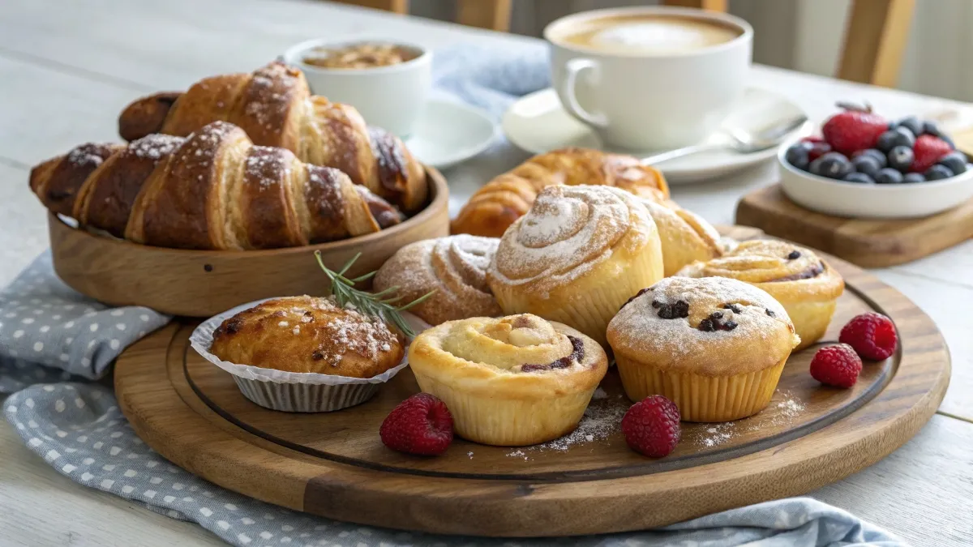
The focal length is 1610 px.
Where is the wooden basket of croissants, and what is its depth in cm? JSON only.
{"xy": [234, 197], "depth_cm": 69.4}
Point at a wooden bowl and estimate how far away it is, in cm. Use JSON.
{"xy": [225, 269], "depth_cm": 68.8}
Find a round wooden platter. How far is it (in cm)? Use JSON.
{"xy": [535, 474], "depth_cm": 59.2}
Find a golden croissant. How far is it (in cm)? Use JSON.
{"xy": [208, 192], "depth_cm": 68.7}
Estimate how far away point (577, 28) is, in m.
0.98
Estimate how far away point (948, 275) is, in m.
0.79
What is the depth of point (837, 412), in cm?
62.9
